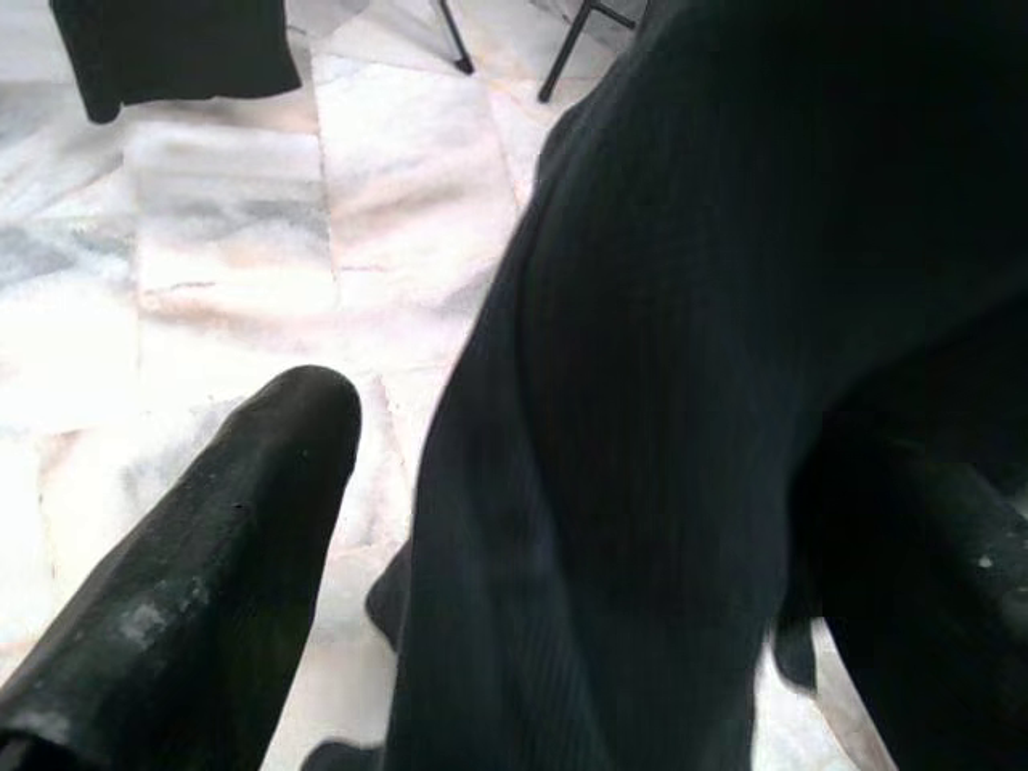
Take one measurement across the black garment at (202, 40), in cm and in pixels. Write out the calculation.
True size ≈ 27.4 cm
Endpoints: (73, 62), (285, 27)
Size in pixels = √((285 − 73)² + (62 − 27)²) = 215 px
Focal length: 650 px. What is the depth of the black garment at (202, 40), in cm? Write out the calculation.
Depth = focal length × true size ÷ size in pixels = 650 × 27.4 ÷ 215 = 82.8 cm
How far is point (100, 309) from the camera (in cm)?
87.1
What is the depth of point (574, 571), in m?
0.077
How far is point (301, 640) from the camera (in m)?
0.079
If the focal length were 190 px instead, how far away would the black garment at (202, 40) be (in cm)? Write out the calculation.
Depth = focal length × true size ÷ size in pixels = 190 × 27.4 ÷ 215 = 24.2 cm
